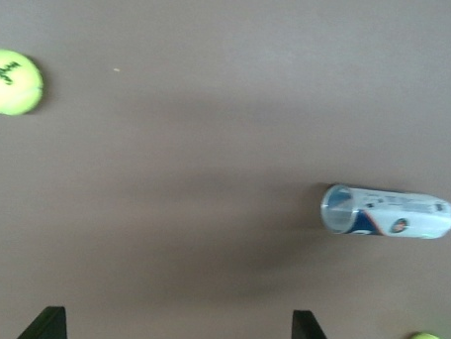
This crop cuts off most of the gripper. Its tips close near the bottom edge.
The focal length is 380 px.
<question>how far do I still have to push forward to be even with the ball at <4, 78>
[A] 0.05 meters
[B] 0.24 meters
[C] 0.11 meters</question>
<answer>B</answer>
<question>Which way is the ball at <4, 78> from the fingertips, left or right, and how far?
[A] 0.19 meters left
[B] 0.19 meters right</question>
<answer>A</answer>
